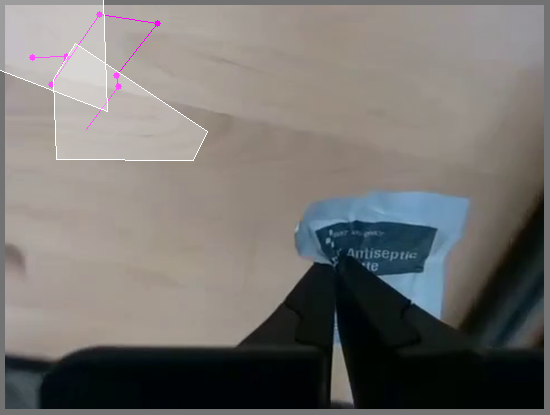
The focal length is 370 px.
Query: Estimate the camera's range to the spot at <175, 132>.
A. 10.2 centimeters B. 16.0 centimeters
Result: B
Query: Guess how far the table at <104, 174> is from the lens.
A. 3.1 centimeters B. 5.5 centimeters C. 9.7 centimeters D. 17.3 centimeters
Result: D
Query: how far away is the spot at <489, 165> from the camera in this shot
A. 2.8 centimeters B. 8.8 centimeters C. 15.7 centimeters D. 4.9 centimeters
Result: C
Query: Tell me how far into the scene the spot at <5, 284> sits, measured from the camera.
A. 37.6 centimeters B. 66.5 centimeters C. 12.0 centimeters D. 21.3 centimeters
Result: D
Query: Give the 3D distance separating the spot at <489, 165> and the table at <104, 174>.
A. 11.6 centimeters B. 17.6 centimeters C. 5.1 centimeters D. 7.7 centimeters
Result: B
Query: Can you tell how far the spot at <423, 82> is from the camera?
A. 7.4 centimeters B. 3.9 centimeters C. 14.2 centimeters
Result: C
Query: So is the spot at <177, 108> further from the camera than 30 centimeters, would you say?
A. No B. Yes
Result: A
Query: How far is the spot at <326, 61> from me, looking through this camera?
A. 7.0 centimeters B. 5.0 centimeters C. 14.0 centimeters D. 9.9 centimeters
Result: C
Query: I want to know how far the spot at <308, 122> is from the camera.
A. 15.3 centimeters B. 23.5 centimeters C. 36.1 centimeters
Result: A
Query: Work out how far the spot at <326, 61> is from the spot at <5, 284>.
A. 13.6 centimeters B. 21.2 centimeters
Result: B
